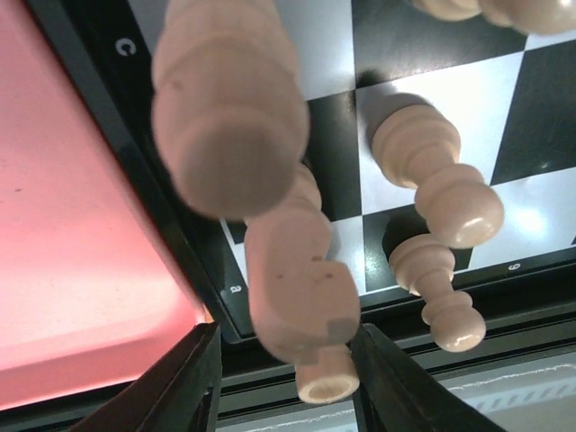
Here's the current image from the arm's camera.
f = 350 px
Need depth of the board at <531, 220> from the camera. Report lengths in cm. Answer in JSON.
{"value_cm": 9.5}
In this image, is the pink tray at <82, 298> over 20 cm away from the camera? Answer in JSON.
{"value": false}
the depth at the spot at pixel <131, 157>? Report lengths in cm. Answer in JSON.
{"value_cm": 6.7}
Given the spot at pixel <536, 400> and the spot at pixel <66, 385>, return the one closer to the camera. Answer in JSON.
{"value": "spot at pixel <66, 385>"}
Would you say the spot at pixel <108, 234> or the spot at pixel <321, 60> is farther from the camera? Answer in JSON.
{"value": "spot at pixel <108, 234>"}
